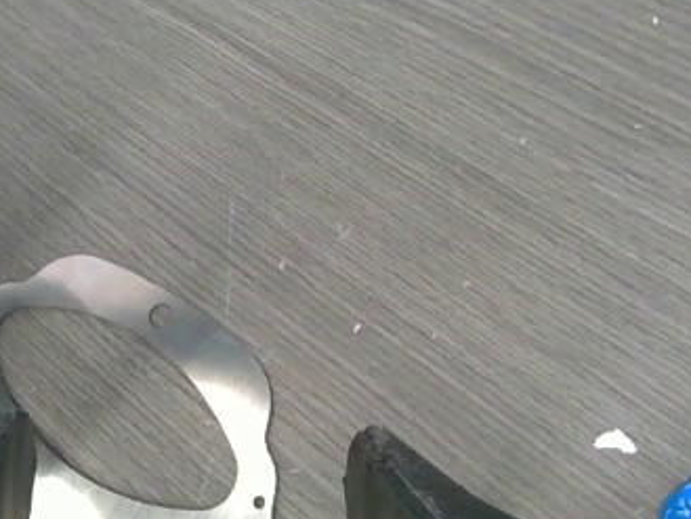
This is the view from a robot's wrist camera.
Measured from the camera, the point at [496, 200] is 30 cm away.
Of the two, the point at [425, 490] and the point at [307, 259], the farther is the point at [307, 259].
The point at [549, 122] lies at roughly 30 cm from the camera.
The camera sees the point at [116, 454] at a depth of 30 cm.
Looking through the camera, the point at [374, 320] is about 29 cm away.
